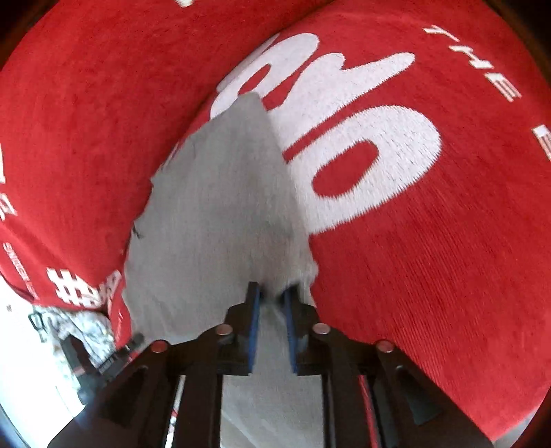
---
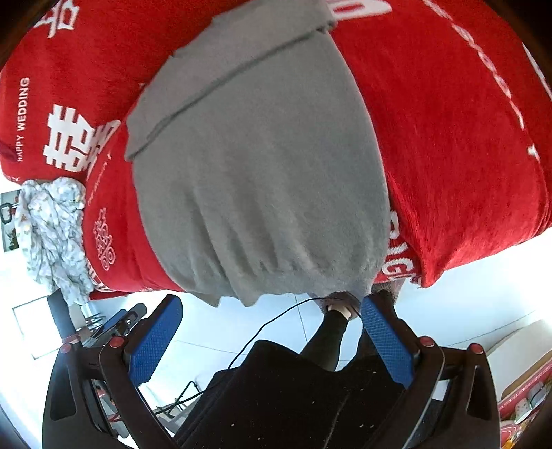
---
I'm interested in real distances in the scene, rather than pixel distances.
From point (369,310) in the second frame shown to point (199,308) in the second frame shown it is 116.2 cm.
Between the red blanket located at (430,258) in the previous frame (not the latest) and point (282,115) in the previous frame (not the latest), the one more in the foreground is the red blanket located at (430,258) in the previous frame (not the latest).
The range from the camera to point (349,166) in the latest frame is 17.3 cm.
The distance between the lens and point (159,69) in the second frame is 33.7 cm.
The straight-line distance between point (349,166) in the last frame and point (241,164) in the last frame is 11.4 cm.
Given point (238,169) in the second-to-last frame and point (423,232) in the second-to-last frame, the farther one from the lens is point (238,169) in the second-to-last frame.
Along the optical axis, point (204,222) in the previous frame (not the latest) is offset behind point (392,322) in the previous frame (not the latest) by 6.8 cm.
